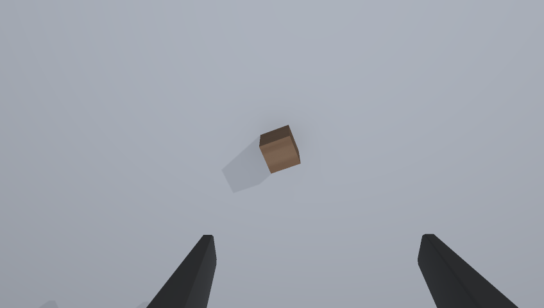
The depth at the block at [279, 149] is 0.210 meters.
The distance separating the block at [279, 149] and pixel [358, 247] is roughly 0.123 meters.
From where the picture was taken, pixel [113, 6] is about 0.195 meters away.
Straight-line distance, pixel [95, 199] to pixel [135, 149]: 0.059 meters.
As far as I can tell, pixel [219, 306] is 0.302 meters from the camera.
The distance from the camera to pixel [166, 143] is 0.232 meters.
From the camera's viewpoint, the closer of pixel [344, 18] and pixel [358, 247] is pixel [344, 18].
